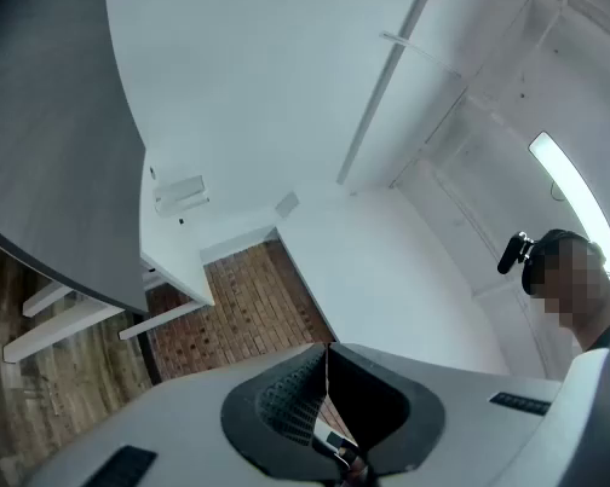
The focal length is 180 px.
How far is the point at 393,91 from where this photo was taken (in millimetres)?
882

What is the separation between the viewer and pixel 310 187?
1.46 meters

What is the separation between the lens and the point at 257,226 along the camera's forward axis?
4.554ft

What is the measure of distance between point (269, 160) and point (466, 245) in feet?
6.26

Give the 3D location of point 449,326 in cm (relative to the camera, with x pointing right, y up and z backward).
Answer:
(126.9, -73.2, -123.0)

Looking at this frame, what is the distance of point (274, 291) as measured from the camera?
1340mm

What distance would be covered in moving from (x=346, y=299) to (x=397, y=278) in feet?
1.66

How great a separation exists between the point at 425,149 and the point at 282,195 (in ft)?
4.87

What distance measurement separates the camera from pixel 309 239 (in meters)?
1.45

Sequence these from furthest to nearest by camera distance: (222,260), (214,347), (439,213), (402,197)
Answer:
(402,197), (439,213), (222,260), (214,347)

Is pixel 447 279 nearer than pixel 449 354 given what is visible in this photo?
No

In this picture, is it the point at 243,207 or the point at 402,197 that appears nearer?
the point at 243,207

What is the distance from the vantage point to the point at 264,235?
4.871ft

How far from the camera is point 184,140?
0.72 meters

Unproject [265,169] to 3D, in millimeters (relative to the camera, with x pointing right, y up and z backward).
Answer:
(-252, 468, -1122)

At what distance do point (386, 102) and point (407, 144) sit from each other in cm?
62.4

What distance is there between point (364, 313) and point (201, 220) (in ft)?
4.36

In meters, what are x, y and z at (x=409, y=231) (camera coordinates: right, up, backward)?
(1.054, 0.135, -1.674)

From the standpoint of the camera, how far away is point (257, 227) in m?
1.38

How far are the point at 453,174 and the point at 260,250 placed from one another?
197.7cm

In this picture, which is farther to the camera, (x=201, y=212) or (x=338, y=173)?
(x=338, y=173)

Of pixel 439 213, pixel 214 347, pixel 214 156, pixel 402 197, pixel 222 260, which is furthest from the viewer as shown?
pixel 402 197

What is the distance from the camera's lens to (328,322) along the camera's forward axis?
1163 mm
